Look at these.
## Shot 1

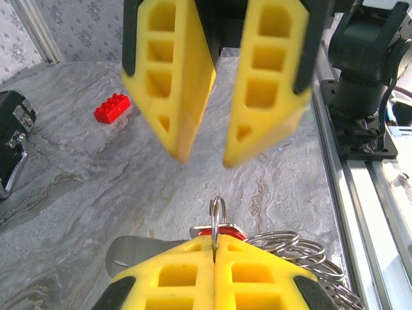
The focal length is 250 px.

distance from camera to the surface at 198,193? about 314 mm
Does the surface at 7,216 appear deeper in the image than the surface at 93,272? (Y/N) Y
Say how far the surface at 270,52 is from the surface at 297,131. about 316 mm
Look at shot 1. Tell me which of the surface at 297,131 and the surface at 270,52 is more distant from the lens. the surface at 297,131
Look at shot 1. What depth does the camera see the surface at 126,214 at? about 303 mm
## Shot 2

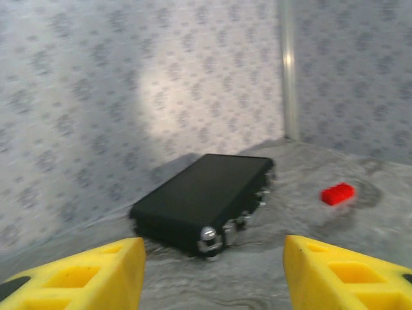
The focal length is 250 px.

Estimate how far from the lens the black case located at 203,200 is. about 477 mm
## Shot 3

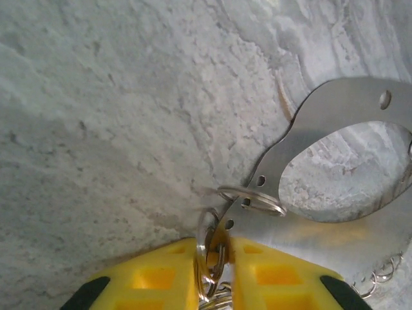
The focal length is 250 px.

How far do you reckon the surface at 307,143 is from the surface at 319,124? about 9 mm
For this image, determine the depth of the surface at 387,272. about 209 mm
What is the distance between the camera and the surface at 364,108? about 114 mm
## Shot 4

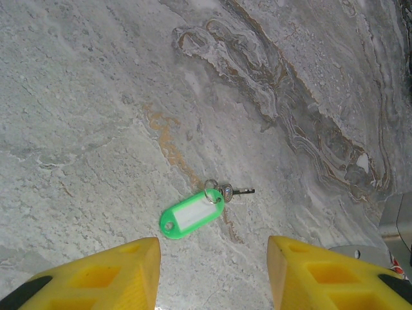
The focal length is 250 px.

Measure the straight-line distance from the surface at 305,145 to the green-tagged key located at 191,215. about 123 mm
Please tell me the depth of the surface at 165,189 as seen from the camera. about 170 mm
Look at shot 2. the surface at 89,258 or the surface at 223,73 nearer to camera the surface at 89,258
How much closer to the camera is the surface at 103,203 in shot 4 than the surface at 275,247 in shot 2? 279 mm
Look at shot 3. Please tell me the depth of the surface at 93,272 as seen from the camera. about 75 mm
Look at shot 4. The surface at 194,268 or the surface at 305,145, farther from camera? the surface at 305,145
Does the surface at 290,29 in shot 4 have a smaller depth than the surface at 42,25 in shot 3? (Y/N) N
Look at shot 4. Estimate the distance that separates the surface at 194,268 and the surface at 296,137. about 137 mm
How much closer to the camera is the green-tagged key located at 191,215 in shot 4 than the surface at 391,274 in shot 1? 53 mm
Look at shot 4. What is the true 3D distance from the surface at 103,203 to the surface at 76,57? about 88 mm
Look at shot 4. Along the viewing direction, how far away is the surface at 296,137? about 222 mm
